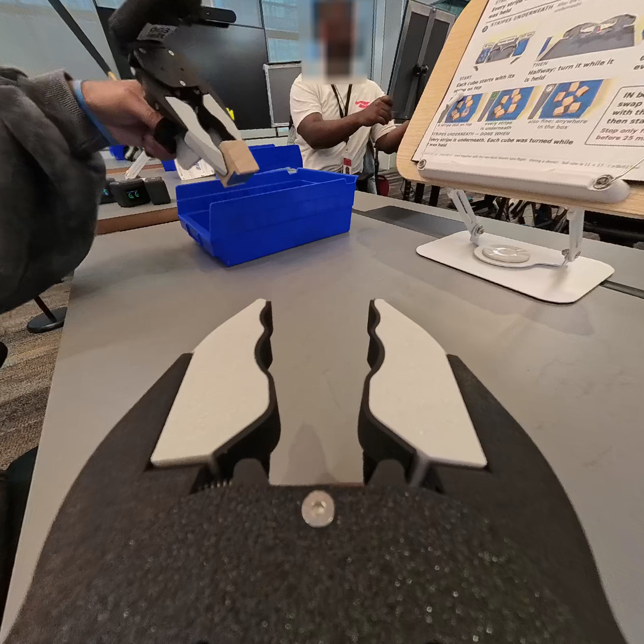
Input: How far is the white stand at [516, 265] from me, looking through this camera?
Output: That's 38.1 cm.
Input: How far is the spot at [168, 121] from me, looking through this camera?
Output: That's 32.5 cm.
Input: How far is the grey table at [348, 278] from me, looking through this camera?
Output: That's 39.3 cm.
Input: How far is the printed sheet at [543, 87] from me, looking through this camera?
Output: That's 27.8 cm.
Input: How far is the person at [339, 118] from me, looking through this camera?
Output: That's 104.1 cm.
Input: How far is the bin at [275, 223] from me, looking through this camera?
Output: That's 45.0 cm.
